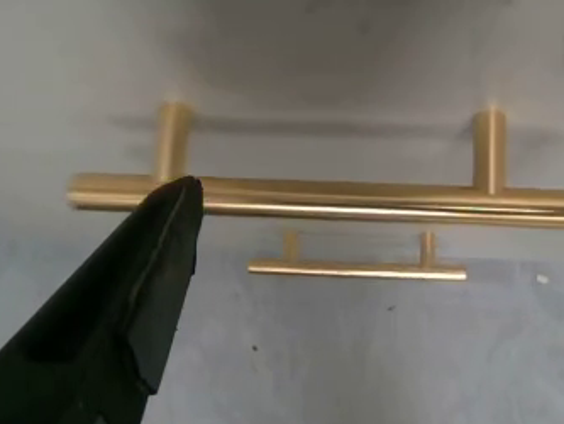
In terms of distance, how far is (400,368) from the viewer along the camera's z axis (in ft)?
1.758

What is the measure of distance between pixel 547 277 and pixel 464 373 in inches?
5.03

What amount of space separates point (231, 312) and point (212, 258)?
0.199ft

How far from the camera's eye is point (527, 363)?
0.510 meters

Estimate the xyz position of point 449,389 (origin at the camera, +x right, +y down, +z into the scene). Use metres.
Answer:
(0.163, 0.173, 0.521)

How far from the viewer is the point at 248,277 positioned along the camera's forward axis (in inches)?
23.25

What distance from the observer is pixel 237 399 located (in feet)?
1.862

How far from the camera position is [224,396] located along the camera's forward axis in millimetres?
572

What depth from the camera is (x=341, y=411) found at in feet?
1.775

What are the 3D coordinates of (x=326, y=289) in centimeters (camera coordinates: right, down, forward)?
(4.7, 7.9, 57.0)

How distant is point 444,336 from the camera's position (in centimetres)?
53.3

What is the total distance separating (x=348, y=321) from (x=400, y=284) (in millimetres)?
65

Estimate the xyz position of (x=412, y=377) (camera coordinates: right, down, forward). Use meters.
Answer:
(0.128, 0.163, 0.532)

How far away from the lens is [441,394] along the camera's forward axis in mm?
522

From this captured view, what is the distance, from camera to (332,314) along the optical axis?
1.845ft

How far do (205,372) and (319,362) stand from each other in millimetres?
116

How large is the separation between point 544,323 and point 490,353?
2.44 inches
